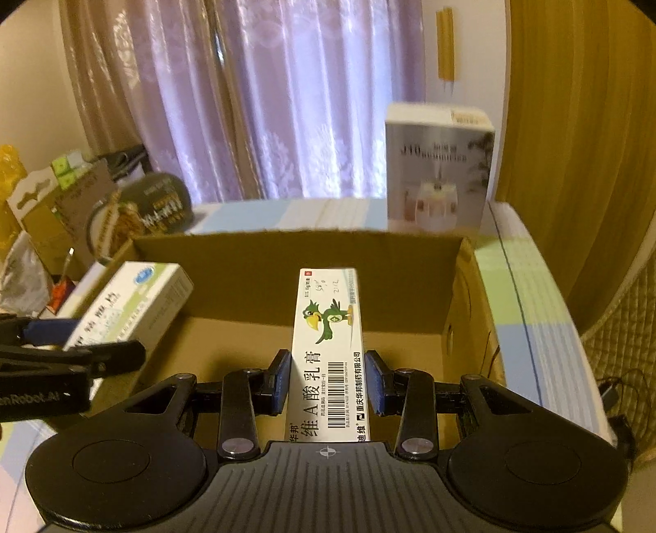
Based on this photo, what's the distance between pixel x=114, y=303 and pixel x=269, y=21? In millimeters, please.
1340 mm
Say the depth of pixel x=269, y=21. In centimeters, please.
92.0 cm
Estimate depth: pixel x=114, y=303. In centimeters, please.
17.7 cm
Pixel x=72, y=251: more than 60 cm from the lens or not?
yes
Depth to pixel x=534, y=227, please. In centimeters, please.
52.2 cm
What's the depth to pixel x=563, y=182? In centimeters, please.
44.3 cm
